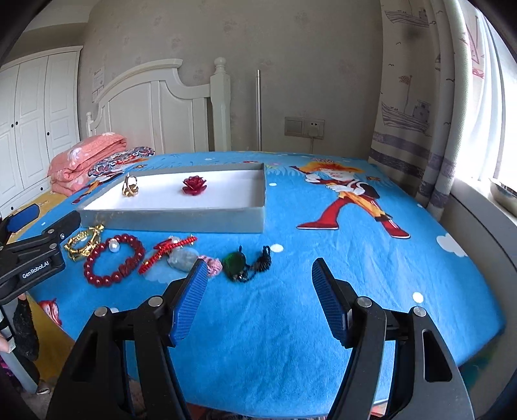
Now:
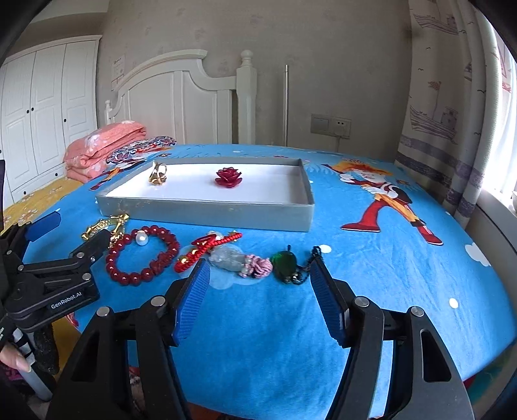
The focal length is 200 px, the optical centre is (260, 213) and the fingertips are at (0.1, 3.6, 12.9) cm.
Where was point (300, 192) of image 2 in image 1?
[261, 195]
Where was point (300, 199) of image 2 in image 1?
[259, 202]
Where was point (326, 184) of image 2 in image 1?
[290, 186]
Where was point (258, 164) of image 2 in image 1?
[224, 171]
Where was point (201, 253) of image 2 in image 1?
[161, 256]
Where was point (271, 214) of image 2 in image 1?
[227, 218]
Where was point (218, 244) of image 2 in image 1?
[174, 247]
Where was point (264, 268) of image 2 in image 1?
[213, 268]
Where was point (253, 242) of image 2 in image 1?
[210, 245]
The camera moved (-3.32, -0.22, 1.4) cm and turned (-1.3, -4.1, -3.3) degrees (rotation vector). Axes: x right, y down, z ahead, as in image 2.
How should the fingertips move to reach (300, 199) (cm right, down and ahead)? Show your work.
Same point in image 1: (259, 202)
Lens distortion: small
With the camera's turn undone = (259, 202) rotated by (1.3, 4.1, 3.3) degrees = (274, 198)
Disparity in x = 274 - 300 = -26 px
Pixels from centre = 274 - 260 = 14 px
Depth = (focal length * move right - pixels from centre * move ahead) / disparity = (200 * (-3.32) - 14 * 1.4) / (-26) = (-664 - 19.6) / (-26) = -683.6 / (-26) = 26.3 cm
Right of the camera: about 5.4 cm
Down from the camera: about -1.9 cm
Offset = (right, down, depth) - fingertips = (5.4, -1.9, 26.3) - (0.1, 3.6, 12.9) = (5.3, -5.5, 13.4) cm
Is that point where the fingertips would close? no
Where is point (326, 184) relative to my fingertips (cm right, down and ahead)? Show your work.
Same point in image 1: (290, 186)
Lens distortion: too large to triangulate
Depth by eye: about 32.3 cm
Right of the camera: about 11.3 cm
Down from the camera: about -4.9 cm
Offset = (right, down, depth) - fingertips = (11.3, -4.9, 32.3) - (0.1, 3.6, 12.9) = (11.2, -8.5, 19.4) cm
Is that point where the fingertips would close? no
